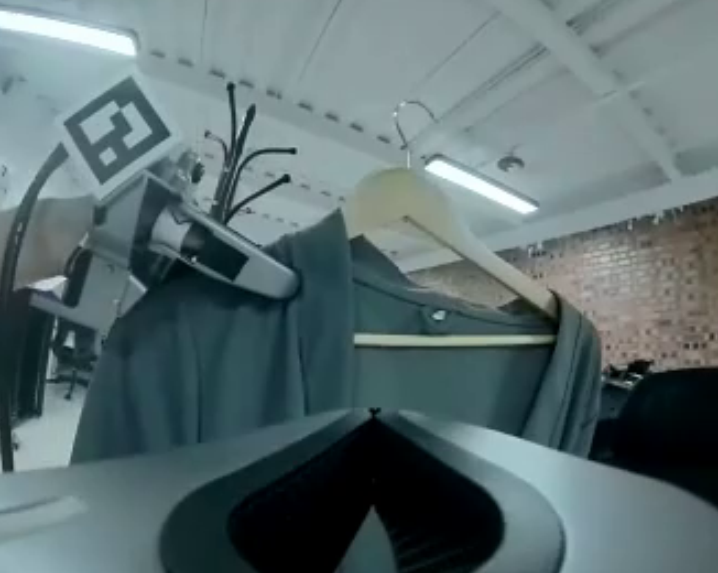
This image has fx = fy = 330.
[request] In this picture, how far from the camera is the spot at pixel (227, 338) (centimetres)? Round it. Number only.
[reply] 22
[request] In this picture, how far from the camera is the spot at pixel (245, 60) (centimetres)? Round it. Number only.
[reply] 200
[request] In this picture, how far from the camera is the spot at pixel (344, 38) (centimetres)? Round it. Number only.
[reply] 172
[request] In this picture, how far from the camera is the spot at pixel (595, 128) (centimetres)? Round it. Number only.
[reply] 198
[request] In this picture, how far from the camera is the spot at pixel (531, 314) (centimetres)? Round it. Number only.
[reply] 27
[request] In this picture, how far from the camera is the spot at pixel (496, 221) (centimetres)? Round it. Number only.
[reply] 376
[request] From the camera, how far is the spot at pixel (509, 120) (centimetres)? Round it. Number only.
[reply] 216
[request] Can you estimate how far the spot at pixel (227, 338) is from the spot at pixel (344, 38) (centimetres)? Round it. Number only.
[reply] 215
